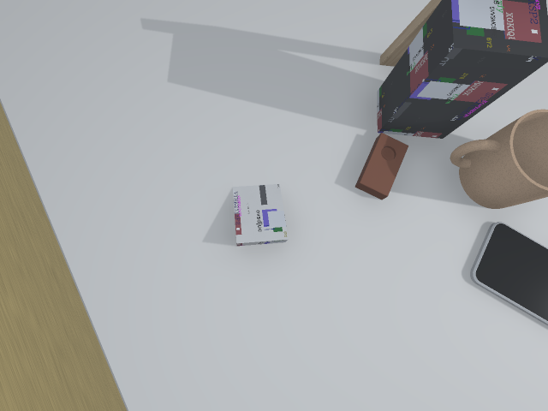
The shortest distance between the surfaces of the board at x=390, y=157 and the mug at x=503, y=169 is 1.6 inches.
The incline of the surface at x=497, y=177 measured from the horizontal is 89°.
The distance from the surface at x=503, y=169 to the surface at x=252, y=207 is 9.3 inches.
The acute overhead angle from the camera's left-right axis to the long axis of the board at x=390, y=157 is 65°.
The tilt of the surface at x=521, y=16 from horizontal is 0°.
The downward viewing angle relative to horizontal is 77°.
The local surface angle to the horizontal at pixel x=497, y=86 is 90°.
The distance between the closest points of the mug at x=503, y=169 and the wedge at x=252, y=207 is 6.9 inches.
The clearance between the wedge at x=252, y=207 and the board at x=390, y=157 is 3.1 inches.
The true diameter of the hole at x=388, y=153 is 0.6 inches.
